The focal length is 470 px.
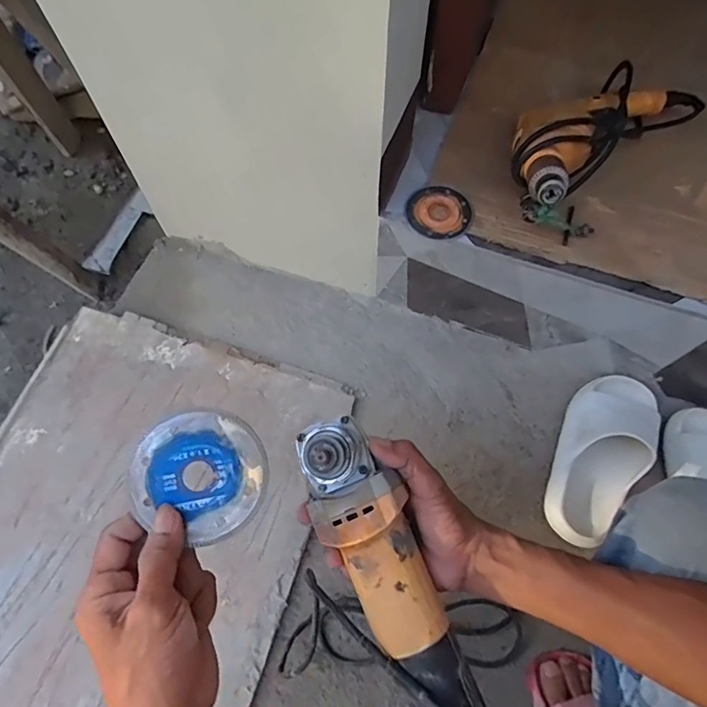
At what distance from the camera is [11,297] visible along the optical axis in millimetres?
1032

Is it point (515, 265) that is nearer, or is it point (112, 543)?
point (112, 543)

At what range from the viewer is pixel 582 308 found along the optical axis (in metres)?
0.618

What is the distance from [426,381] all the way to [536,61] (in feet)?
1.705

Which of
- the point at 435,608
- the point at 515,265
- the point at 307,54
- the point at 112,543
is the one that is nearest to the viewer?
the point at 112,543

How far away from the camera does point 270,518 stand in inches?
24.87

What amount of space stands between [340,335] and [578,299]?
356 mm

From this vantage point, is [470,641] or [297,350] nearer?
[470,641]

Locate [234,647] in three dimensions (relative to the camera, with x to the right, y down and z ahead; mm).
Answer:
(-149, 367, 589)

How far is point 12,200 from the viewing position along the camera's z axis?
3.589ft

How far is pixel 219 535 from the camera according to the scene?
1.036ft

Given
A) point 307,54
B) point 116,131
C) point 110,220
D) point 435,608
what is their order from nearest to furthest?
point 435,608
point 307,54
point 116,131
point 110,220

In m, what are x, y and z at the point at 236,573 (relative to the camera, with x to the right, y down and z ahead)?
(-0.153, 0.287, 0.617)

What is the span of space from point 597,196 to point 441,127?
0.759ft

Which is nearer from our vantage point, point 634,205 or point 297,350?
point 634,205

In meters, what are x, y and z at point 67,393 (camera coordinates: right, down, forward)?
(-0.430, 0.060, 0.710)

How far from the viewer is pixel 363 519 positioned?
1.086 ft

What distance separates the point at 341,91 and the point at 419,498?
0.404 m

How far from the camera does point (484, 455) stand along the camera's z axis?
0.693 meters

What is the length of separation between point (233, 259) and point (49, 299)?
0.474 metres

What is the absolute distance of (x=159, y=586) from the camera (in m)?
0.273

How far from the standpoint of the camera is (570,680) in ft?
1.833

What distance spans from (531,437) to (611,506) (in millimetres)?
134
